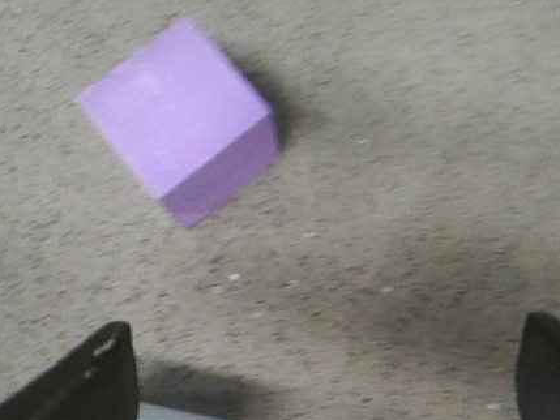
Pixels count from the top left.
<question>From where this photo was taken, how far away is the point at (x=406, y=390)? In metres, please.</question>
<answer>0.300 m or so.</answer>
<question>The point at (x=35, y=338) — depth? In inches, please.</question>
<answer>The camera is 12.4 in from the point at (x=35, y=338).</answer>
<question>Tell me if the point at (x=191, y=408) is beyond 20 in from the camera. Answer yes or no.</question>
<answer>No.</answer>
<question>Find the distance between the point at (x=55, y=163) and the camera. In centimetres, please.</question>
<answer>That's 33.5 cm.</answer>
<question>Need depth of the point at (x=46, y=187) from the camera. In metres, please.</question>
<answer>The depth is 0.333 m.</answer>
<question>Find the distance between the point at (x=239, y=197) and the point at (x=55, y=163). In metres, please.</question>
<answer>It comes to 0.095 m.</answer>
